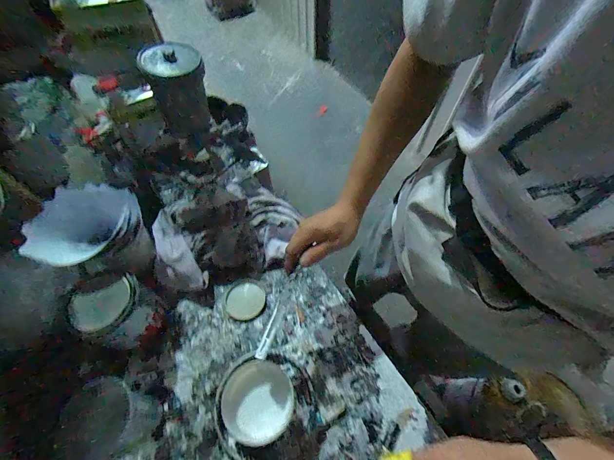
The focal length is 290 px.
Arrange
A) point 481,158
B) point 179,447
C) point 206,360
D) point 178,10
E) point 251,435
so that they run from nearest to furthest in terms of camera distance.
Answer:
point 481,158
point 251,435
point 179,447
point 206,360
point 178,10

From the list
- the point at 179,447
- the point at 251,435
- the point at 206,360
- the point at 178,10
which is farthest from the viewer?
the point at 178,10

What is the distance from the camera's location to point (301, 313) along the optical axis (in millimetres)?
560

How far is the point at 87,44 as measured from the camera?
0.679m

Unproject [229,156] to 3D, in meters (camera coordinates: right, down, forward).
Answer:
(-0.189, -0.180, 0.699)

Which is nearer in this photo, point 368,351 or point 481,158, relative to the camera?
point 481,158

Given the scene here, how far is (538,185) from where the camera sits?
0.725 feet

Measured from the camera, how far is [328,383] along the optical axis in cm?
48.3

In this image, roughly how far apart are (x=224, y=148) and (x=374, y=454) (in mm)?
658

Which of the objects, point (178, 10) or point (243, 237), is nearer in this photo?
point (243, 237)

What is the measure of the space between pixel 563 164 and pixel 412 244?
23.0 centimetres

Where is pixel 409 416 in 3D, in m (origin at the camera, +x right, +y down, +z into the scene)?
(0.165, 0.301, 0.463)

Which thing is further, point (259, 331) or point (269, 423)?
point (259, 331)

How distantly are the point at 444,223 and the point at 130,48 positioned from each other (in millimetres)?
836

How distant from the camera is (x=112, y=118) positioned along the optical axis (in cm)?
66.1

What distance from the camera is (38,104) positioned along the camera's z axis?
0.707 meters

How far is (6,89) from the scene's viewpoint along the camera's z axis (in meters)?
0.665

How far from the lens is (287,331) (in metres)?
0.538

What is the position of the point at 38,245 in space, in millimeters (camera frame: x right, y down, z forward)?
(-393, 22, 421)

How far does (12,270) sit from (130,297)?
159 millimetres

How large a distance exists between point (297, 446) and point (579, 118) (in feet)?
1.703

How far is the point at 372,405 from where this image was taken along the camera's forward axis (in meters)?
0.474

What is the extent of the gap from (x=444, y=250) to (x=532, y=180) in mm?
152
